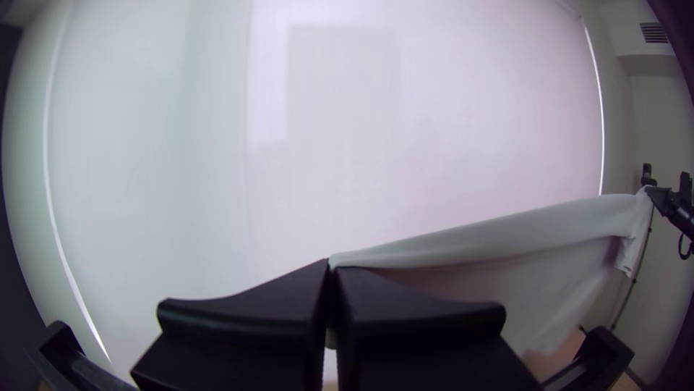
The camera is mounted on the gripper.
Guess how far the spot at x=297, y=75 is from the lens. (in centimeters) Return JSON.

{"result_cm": 37.1}

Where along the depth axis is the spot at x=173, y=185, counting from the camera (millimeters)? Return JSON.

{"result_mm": 382}

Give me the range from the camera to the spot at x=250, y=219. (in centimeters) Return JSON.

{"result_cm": 40.8}

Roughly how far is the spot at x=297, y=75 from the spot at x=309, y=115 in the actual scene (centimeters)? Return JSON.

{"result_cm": 7.2}

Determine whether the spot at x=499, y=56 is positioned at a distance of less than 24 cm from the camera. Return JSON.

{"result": false}

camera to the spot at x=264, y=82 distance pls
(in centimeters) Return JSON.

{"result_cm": 36.8}

